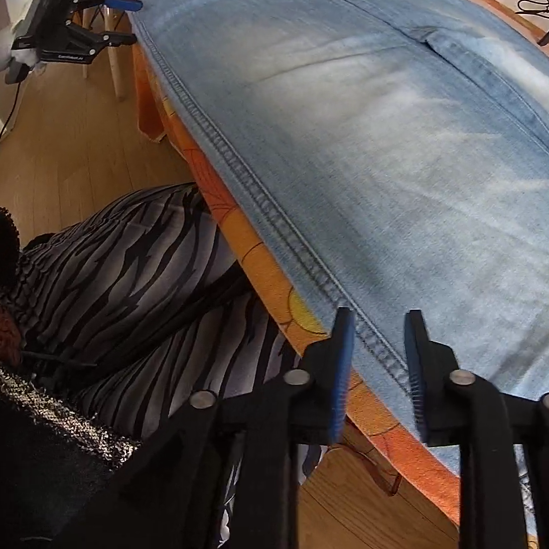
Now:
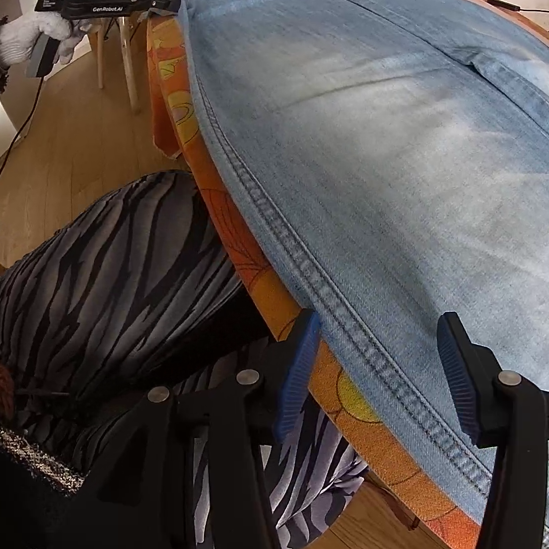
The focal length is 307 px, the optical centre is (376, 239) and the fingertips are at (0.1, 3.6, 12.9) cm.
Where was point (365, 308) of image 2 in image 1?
[312, 235]
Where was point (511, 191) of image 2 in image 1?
[451, 147]
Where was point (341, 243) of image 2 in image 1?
[295, 186]
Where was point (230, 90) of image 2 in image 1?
[207, 70]
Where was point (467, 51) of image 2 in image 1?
[424, 31]
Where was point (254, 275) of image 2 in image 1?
[225, 213]
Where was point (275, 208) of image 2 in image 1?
[243, 163]
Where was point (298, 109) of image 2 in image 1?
[265, 84]
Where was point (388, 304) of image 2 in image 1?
[331, 232]
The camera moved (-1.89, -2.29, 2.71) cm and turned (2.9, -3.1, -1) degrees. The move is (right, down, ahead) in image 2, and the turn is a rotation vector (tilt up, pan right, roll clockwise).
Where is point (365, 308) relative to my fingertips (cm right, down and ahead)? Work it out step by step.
In image 1: (312, 235)
Lens distortion: small
Without the rotation = (312, 235) rotated by (-2.9, 3.1, 1) degrees = (329, 250)
Disparity in y = 250 - 308 = -58 px
Pixels from centre = 250 - 239 = 11 px
Depth = (focal length * move down - pixels from centre * move ahead) / disparity = (307 * (-2.29) - 11 * 2.71) / (-58) = (-703.03 - 29.81) / (-58) = -732.84 / (-58) = 12.6 cm
Right of the camera = (x - centre x) * depth / focal length = (365 - 376) * 12.6 / 307 = -0.5 cm
Down from the camera = (y - centre y) * depth / focal length = (308 - 239) * 12.6 / 307 = 2.8 cm
From the fingertips = (right, down, depth) - fingertips = (-0.5, 2.8, 12.6) - (0.1, 3.6, 12.9) = (-0.6, -0.8, -0.3) cm
Between the fingers? yes
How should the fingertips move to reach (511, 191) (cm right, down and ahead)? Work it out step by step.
In image 1: (451, 147)
Lens distortion: too large to triangulate
Estimated depth ~ 16.9 cm
Right of the camera ~ 8.1 cm
Down from the camera ~ -2.8 cm
From the fingertips = (right, down, depth) - fingertips = (8.1, -2.8, 16.9) - (0.1, 3.6, 12.9) = (8.0, -6.4, 4.0) cm
Between the fingers? no
